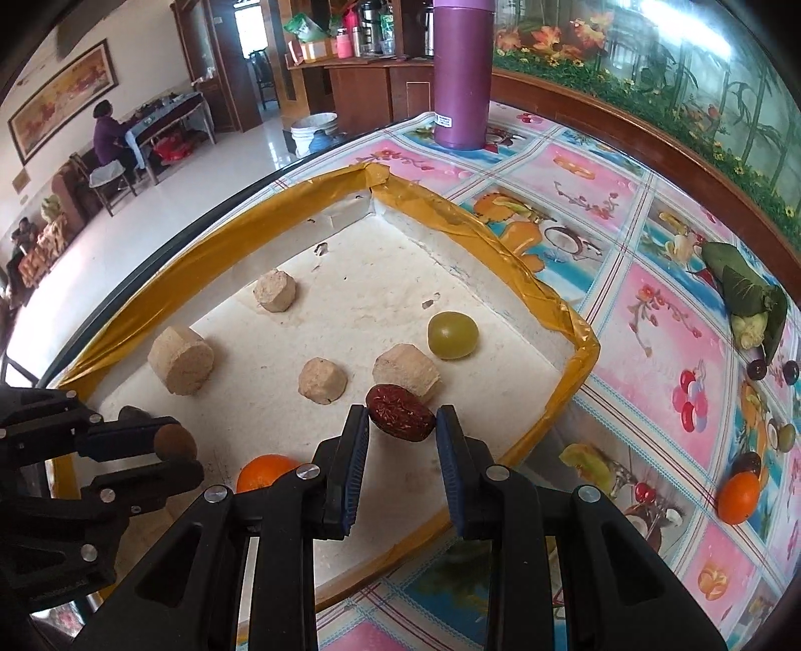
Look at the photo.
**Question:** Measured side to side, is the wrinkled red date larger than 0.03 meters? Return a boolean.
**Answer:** False

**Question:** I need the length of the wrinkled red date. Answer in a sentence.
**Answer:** I'd put the wrinkled red date at 0.030 meters.

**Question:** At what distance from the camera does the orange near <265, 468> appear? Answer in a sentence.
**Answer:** It's roughly 0.107 meters from the lens.

